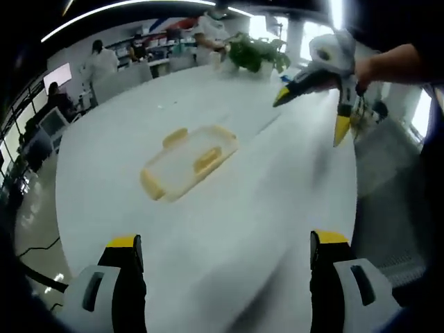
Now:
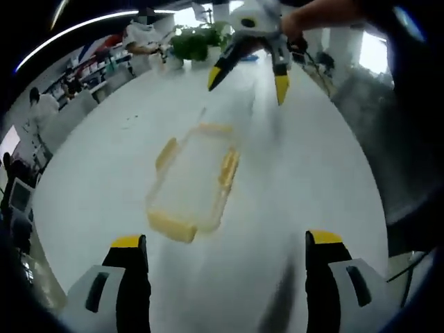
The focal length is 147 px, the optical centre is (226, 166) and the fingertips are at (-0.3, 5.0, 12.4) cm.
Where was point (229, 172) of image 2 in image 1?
[207, 165]
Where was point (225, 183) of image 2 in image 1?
[200, 172]
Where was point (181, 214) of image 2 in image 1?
[162, 180]
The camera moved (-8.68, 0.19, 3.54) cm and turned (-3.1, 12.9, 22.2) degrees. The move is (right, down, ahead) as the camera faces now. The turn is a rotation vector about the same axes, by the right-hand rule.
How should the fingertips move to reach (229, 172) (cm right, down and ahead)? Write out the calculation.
Same point in image 1: (207, 165)
Lens distortion: small
Corrected for the turn = (207, 165) rotated by (3.1, -12.9, -22.2) degrees = (172, 171)
Disparity in x = 172 - 229 = -57 px
Pixels from centre = 172 - 226 = -54 px
Depth = (focal length × move right - pixels from centre × move ahead) / disparity = (147 × (-8.68) - (-54) × 3.54) / (-57) = (-1275.96 - (-191.16)) / (-57) = -1084.8 / (-57) = 19.0 cm
Right of the camera = (x - centre x) × depth / focal length = (229 - 226) × 19.0 / 147 = 0.4 cm
Down from the camera = (y - centre y) × depth / focal length = (172 - 166) × 19.0 / 147 = 0.8 cm
Offset = (right, down, depth) - fingertips = (0.4, 0.8, 19.0) - (-0.3, 5.0, 12.4) = (0.7, -4.2, 6.6) cm
Would the fingertips close on that exact spot? no
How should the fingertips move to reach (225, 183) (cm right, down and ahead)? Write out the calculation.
Same point in image 1: (200, 172)
Lens distortion: small
Corrected for the turn = (200, 172) rotated by (3.1, -12.9, -22.2) degrees = (168, 181)
Disparity in x = 168 - 225 = -57 px
Pixels from centre = 168 - 226 = -58 px
Depth = (focal length × move right - pixels from centre × move ahead) / disparity = (147 × (-8.68) - (-58) × 3.54) / (-57) = (-1275.96 - (-205.32)) / (-57) = -1070.64 / (-57) = 18.8 cm
Right of the camera = (x - centre x) × depth / focal length = (225 - 226) × 18.8 / 147 = -0.1 cm
Down from the camera = (y - centre y) × depth / focal length = (183 - 166) × 18.8 / 147 = 2.2 cm
Offset = (right, down, depth) - fingertips = (-0.1, 2.2, 18.8) - (-0.3, 5.0, 12.4) = (0.2, -2.8, 6.4) cm
Would the fingertips close on that exact spot? no
